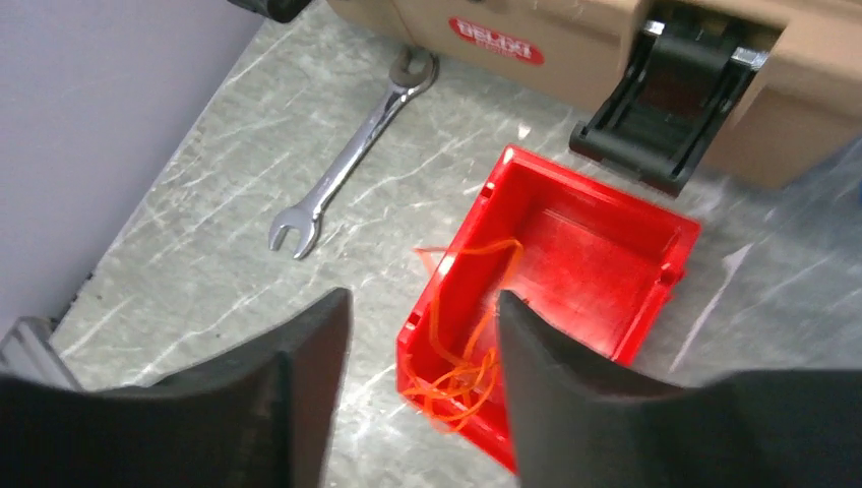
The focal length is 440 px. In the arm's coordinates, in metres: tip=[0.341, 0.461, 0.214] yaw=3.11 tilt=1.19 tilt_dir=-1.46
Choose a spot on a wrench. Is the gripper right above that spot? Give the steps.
Wrench: pixel (347, 168)
Spot straight below the gripper: (520, 339)
Offset right in the image ≈ -0.145 m
Offset up in the image ≈ 0.153 m
Image right, in the arm's axes = (cos(yaw), sin(yaw)) = (cos(3.11), sin(3.11)) = (-1.000, 0.032)
Image up, in the arm's axes = (-sin(yaw), cos(yaw)) = (-0.032, -1.000)
Move = offset right × image right + offset up × image up = -0.145 × (-1.000, 0.032) + 0.153 × (-0.032, -1.000) = (0.140, -0.158) m
Goal = tip + move = (0.341, 0.461) + (0.140, -0.158) = (0.481, 0.303) m
Distance to move = √(0.140² + (-0.158)²) = 0.211 m
Lined up (within 0.02 m)? 0.211 ≥ 0.02, so no
